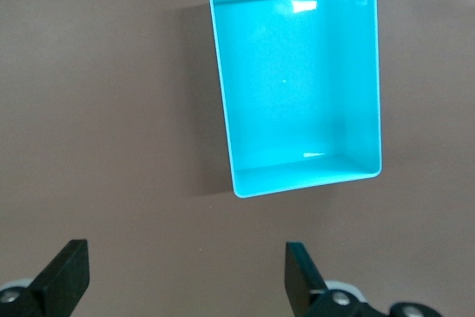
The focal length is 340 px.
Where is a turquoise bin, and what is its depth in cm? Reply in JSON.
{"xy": [295, 35], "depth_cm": 58.4}
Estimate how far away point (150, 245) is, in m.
0.636
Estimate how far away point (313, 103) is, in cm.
60.9
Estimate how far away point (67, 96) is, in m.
0.574
